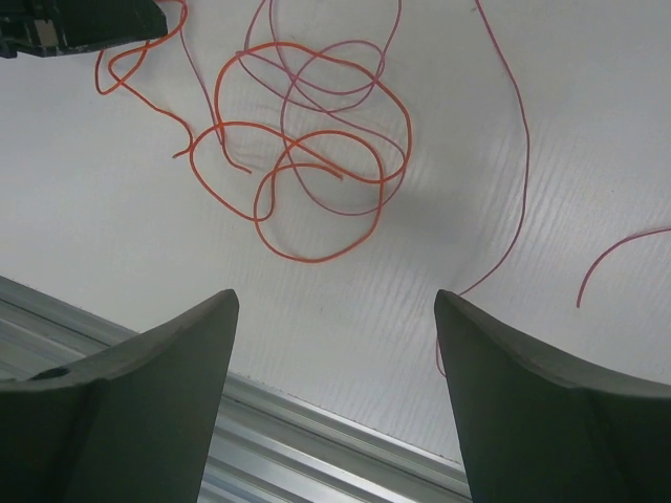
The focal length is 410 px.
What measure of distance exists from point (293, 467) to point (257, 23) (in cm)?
30.0

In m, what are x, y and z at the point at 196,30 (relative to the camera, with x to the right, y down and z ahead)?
(-0.085, -0.138, 0.247)

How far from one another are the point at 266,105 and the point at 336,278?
11.4cm

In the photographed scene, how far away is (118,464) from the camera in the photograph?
73mm

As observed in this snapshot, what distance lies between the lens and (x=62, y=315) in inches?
12.80

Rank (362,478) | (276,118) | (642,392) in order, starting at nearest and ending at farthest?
(642,392) < (276,118) < (362,478)

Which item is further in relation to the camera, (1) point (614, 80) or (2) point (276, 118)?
(2) point (276, 118)

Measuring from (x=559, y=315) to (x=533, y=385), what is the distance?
0.18 metres

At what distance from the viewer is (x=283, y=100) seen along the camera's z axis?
0.24m

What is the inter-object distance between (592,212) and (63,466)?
242 mm

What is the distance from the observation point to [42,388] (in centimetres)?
6.3

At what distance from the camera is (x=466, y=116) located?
22.1cm

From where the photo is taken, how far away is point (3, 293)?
335mm

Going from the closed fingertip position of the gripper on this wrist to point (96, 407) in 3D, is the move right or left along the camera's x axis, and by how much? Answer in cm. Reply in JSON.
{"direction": "left", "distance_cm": 3.7}

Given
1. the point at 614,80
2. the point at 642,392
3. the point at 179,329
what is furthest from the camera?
the point at 614,80

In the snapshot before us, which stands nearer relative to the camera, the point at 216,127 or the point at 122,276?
the point at 216,127

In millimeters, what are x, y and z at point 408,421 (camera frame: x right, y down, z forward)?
(47, 109, 270)

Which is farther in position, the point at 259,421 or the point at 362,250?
the point at 259,421

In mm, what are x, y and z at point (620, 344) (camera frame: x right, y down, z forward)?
(159, 49, 227)

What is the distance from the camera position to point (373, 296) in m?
0.26

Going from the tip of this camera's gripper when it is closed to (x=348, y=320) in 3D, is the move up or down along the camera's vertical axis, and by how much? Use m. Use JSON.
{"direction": "down", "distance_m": 0.023}

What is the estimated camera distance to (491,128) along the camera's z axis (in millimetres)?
220

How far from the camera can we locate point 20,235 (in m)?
0.32

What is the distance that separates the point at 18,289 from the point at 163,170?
176 millimetres

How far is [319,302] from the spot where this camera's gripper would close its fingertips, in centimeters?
11.8

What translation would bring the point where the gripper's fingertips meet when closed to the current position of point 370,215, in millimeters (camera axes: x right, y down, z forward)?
(22, -43, 96)

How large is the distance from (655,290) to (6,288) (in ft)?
1.50
